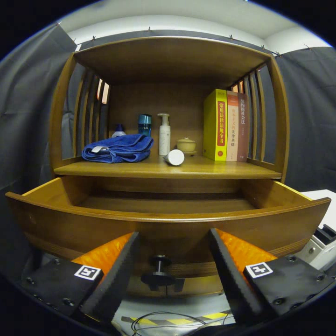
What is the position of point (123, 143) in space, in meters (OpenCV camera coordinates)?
(-0.128, -0.080, 0.416)

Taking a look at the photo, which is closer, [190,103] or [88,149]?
[88,149]

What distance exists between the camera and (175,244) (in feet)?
0.47

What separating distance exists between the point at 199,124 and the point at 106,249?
2.006 feet

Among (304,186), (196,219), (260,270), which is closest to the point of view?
(260,270)

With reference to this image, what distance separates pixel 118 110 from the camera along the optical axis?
0.60 metres

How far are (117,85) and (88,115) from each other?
0.26 metres

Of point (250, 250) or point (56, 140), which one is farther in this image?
point (56, 140)

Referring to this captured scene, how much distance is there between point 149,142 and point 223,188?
30.6 cm

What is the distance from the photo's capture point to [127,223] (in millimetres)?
140

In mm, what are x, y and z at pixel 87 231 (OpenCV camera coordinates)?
(-93, 82, 143)

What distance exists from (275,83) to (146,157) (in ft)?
1.57

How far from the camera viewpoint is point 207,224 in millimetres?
140

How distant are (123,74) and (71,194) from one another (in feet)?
1.64

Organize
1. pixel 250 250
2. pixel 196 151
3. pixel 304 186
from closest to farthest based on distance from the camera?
pixel 250 250 < pixel 196 151 < pixel 304 186

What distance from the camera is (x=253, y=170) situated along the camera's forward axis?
0.33 meters

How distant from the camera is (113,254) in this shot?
0.09m

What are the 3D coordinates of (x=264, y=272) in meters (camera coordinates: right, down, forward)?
(0.053, 0.067, 0.052)

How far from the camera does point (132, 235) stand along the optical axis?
129 mm

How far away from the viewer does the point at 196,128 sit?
615mm

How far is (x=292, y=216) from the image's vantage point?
0.14 metres

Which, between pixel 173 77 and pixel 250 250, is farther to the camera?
pixel 173 77

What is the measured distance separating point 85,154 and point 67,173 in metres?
0.12
